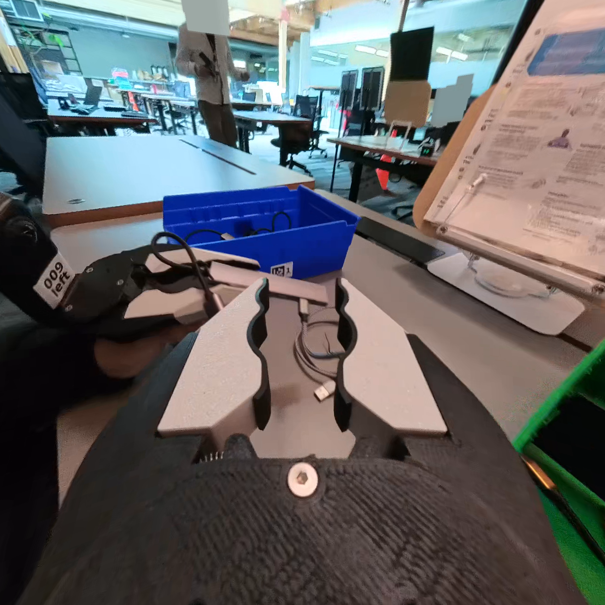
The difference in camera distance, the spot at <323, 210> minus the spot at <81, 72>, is -3.88 metres.
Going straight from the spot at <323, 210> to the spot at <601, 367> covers 0.45 metres.
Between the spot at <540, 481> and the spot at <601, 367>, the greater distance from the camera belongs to the spot at <601, 367>.
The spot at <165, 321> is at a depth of 0.19 metres.
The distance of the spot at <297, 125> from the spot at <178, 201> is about 3.63 metres.
